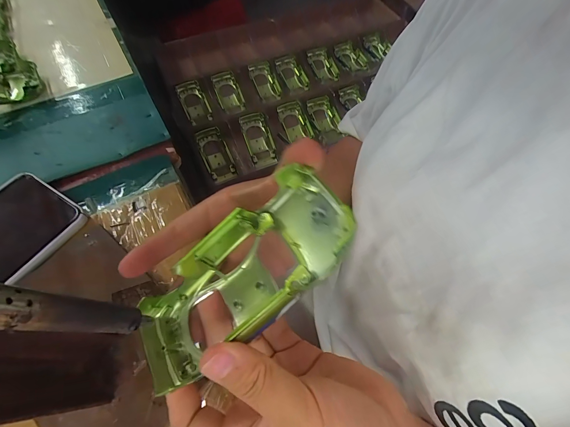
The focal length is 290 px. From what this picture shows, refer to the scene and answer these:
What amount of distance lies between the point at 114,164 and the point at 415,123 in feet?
0.88

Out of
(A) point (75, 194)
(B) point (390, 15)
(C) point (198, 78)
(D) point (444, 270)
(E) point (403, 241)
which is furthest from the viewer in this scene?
(B) point (390, 15)

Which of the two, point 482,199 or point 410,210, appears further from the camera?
point 410,210

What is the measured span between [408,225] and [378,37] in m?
0.73

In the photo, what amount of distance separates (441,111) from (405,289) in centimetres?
12.1

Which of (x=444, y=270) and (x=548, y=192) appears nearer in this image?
(x=548, y=192)

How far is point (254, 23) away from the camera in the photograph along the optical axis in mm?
732

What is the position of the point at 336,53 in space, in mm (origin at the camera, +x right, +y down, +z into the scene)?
(130, -401, 731)

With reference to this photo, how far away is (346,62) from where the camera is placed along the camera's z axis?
2.456 feet

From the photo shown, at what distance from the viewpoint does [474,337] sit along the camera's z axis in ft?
0.50

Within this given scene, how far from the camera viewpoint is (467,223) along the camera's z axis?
16.9cm

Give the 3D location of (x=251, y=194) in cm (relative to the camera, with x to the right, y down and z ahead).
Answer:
(-2.1, -1.2, 18.6)

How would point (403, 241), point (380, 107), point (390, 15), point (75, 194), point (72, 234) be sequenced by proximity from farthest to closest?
1. point (390, 15)
2. point (380, 107)
3. point (75, 194)
4. point (72, 234)
5. point (403, 241)

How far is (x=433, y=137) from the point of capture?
7.59 inches

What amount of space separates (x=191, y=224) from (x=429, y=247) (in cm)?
15.2

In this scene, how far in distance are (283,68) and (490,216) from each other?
647 mm

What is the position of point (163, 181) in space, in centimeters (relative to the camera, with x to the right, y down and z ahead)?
(-11.5, -3.0, 27.7)

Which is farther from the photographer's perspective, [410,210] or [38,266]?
[38,266]

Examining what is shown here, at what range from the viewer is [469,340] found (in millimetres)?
154

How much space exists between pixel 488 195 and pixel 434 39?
0.462 feet

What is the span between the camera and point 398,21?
75.0 centimetres

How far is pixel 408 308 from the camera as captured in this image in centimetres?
19.1

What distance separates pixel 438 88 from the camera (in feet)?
0.66
